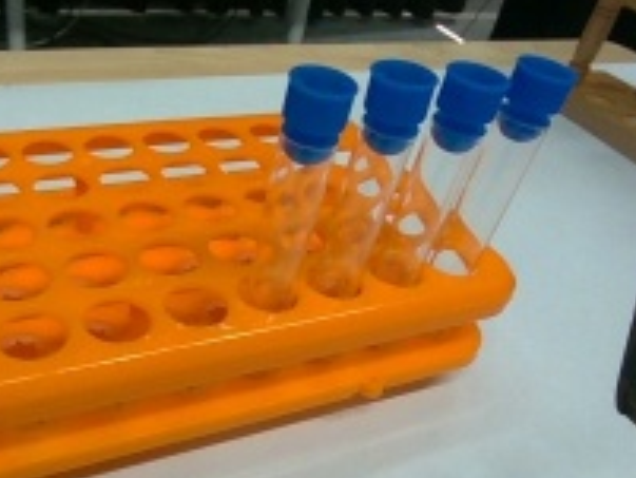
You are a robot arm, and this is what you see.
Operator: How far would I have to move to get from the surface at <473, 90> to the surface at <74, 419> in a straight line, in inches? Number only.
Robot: 5.2
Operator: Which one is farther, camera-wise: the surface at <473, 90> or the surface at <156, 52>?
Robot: surface at <156, 52>
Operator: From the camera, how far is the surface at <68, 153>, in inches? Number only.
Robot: 9.6
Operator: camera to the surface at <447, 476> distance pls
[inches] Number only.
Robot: 8.8
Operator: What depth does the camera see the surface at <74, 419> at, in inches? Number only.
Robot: 6.8
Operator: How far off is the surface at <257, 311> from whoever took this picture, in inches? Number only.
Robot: 7.5
